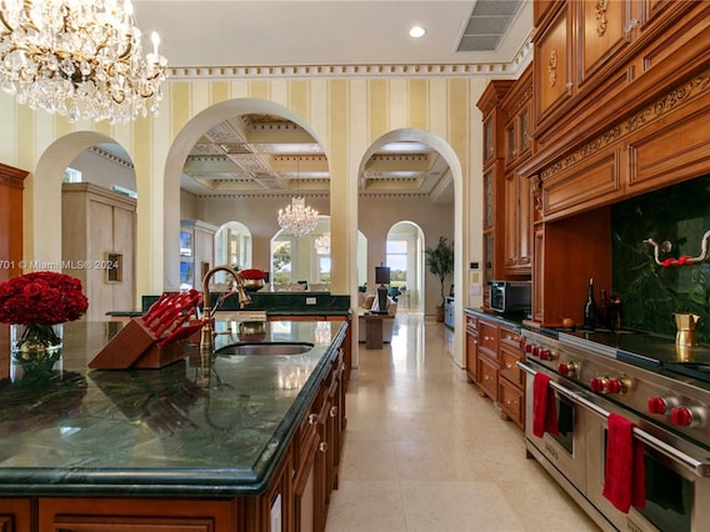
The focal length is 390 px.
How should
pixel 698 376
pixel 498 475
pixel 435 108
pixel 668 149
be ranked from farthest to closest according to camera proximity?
pixel 435 108 → pixel 498 475 → pixel 668 149 → pixel 698 376

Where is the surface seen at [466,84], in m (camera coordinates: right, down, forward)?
(1.35, -2.20, 4.75)

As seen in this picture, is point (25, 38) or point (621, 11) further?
point (25, 38)

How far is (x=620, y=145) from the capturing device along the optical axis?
6.53 ft

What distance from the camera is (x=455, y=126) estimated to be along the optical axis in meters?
4.76

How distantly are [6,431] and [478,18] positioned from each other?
4.52 metres

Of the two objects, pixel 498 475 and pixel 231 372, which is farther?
pixel 498 475

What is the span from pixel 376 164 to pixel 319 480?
310 inches

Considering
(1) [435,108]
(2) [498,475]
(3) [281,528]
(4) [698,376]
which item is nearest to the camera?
(3) [281,528]

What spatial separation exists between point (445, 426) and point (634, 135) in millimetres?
2561

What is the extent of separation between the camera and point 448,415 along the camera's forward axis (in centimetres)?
363

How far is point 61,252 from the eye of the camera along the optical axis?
529 centimetres

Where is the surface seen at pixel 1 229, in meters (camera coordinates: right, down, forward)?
(-4.15, -0.43, 4.67)

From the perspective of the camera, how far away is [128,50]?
281 cm

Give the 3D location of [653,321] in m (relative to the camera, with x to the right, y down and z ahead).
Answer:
(1.83, 0.34, 2.40)

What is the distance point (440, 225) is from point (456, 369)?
268 inches

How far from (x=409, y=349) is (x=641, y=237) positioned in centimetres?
473

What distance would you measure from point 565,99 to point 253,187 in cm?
962

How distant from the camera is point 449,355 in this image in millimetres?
6348

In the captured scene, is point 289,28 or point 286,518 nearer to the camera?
point 286,518

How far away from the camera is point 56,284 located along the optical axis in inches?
66.6

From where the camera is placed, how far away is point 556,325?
2707 mm

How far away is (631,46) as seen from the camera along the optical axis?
1822mm
